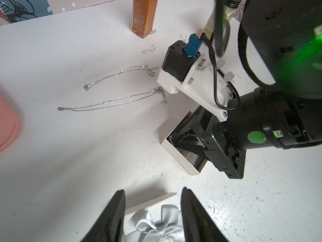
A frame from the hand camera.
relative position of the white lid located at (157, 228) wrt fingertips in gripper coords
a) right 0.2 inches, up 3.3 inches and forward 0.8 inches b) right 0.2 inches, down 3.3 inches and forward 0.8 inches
b) right 0.2 inches, down 3.3 inches and forward 0.8 inches
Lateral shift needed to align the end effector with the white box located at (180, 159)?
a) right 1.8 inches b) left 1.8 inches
a) right 1.8 inches
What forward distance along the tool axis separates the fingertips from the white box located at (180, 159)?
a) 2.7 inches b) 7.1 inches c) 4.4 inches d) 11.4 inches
c) 4.4 inches
